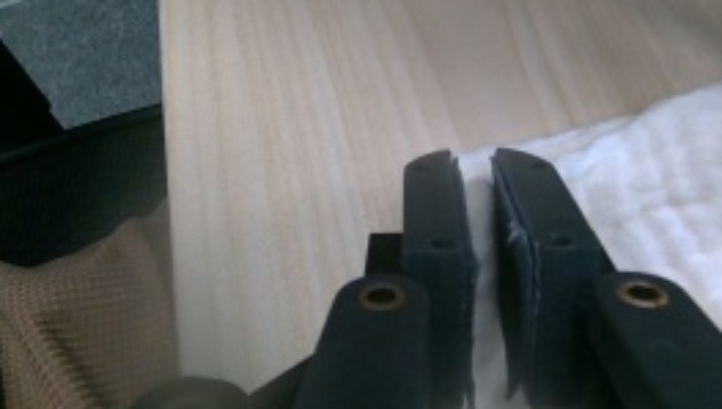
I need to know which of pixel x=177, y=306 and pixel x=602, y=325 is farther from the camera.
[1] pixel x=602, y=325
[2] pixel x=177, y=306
2
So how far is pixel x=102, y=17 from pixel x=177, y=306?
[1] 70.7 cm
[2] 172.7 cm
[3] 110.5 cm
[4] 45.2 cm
3
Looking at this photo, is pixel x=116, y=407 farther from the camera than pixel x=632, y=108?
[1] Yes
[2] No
1
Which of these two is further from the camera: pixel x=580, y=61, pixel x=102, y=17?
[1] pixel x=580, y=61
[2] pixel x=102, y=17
2
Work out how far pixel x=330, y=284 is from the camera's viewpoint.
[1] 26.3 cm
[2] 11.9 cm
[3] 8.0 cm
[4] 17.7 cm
2
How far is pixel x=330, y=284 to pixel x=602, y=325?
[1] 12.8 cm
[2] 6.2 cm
2
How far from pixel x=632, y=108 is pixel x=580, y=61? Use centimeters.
1.6 cm
